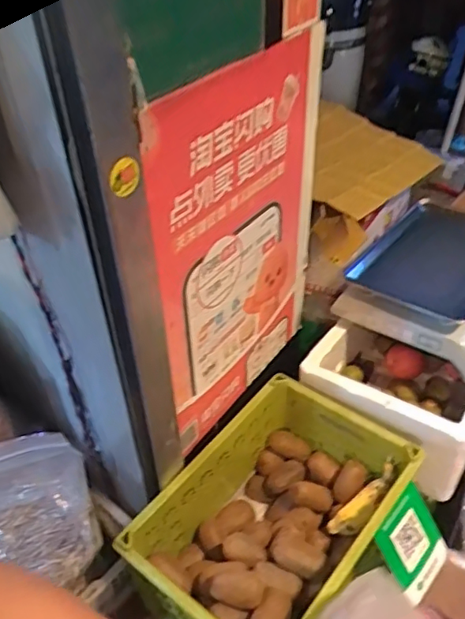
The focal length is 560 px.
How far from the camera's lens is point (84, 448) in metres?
0.937

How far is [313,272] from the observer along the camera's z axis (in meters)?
1.328

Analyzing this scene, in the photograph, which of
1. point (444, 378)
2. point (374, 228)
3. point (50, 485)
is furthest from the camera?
point (374, 228)

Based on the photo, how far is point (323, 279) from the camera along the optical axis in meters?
1.356

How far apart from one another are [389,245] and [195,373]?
1.582 feet

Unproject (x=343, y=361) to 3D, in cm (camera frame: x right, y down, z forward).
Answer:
(23.3, 10.9, 117.6)

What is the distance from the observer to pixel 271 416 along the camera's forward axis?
1.056 m

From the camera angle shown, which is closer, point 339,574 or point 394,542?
point 339,574

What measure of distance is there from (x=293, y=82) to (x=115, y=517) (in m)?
0.777

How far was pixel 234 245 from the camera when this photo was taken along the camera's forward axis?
34.30 inches

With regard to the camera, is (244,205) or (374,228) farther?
(374,228)

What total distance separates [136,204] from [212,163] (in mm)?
193

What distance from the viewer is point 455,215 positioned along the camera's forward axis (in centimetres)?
118.7

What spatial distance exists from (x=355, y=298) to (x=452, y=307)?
0.179m

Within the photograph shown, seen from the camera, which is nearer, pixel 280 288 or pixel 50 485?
pixel 50 485

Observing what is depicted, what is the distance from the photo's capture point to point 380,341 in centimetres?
126.9

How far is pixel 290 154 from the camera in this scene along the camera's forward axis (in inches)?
35.45

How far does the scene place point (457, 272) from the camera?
41.64 inches

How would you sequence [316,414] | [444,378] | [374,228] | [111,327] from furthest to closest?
[374,228] > [444,378] > [316,414] > [111,327]

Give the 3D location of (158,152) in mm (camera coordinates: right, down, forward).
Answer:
(-81, -171, 622)

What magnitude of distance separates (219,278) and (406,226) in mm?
488

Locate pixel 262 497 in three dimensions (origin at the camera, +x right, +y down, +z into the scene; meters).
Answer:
(0.059, 0.373, 1.099)

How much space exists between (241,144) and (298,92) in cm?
15.3
